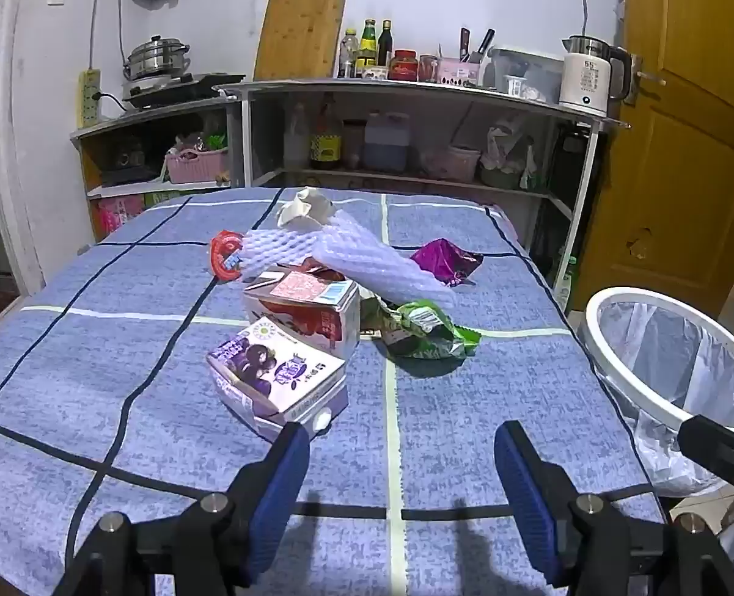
Prompt: What's the range from the camera to the surface at <498, 231>?
Response: 49 cm

Prompt: When you look at this photo, can you tell me which of the two, the surface at <348, 13> or the surface at <688, 370>, is positioned farther away from the camera that took it?
Response: The surface at <348, 13>

Prompt: Say which is nearer to the lens: the surface at <278, 381> or the surface at <304, 96>.
Response: The surface at <278, 381>

Prompt: Which is the more faraway one, the surface at <633, 237> or the surface at <252, 555>?
Response: The surface at <633, 237>

